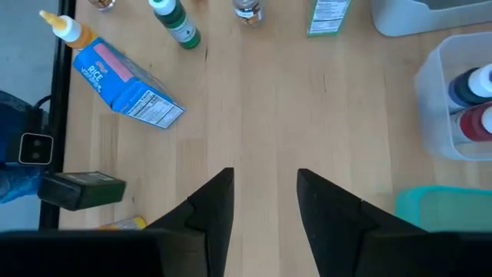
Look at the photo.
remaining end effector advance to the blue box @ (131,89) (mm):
149
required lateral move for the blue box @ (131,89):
left
